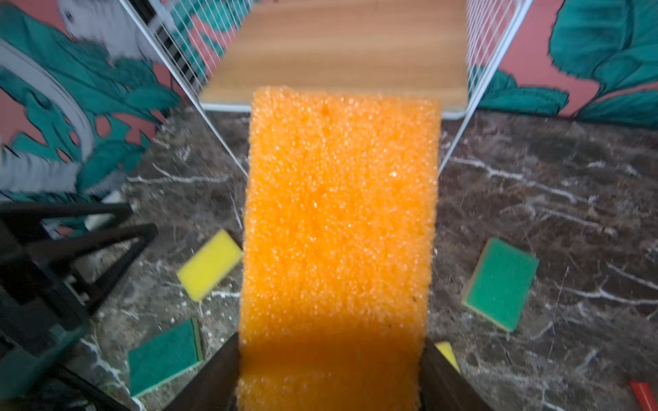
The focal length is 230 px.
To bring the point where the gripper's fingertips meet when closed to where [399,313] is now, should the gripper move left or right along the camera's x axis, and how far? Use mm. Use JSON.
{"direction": "right", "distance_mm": 25}

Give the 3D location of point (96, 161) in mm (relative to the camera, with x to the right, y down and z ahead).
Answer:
(-573, -120, 575)

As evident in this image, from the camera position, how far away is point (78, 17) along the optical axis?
497 mm

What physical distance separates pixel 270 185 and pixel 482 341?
410 mm

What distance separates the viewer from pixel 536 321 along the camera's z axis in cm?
34.3

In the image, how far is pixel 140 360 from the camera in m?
0.388

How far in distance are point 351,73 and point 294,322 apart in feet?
0.806

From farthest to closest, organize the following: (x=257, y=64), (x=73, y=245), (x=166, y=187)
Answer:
(x=166, y=187) > (x=257, y=64) > (x=73, y=245)

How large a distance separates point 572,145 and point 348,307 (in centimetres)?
61.3

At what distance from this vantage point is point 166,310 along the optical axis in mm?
437

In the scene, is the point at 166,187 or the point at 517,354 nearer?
the point at 517,354

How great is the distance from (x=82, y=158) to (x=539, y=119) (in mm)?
1024

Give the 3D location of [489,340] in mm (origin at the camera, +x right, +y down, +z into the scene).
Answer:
(242, 178, 342)

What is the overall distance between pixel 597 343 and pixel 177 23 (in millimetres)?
1057

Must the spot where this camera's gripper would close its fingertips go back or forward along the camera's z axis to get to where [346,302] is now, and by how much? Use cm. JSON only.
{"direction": "back", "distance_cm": 1.7}

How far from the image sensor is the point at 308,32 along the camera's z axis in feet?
0.956

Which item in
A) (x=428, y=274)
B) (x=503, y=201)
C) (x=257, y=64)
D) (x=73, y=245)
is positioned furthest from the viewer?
(x=503, y=201)

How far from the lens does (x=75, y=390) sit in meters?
0.396

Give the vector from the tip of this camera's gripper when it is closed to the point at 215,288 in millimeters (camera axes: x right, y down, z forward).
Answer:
(-209, 84, 345)

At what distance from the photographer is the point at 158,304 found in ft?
1.455

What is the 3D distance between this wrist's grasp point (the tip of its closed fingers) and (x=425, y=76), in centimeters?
23.9

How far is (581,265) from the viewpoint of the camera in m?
0.363

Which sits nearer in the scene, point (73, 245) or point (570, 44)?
point (73, 245)

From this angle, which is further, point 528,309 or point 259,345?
point 528,309

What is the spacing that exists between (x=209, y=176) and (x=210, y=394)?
56.3cm

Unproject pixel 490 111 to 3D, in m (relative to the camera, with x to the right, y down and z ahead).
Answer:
(0.365, -0.212, 0.513)

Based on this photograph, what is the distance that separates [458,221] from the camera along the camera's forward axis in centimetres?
42.0
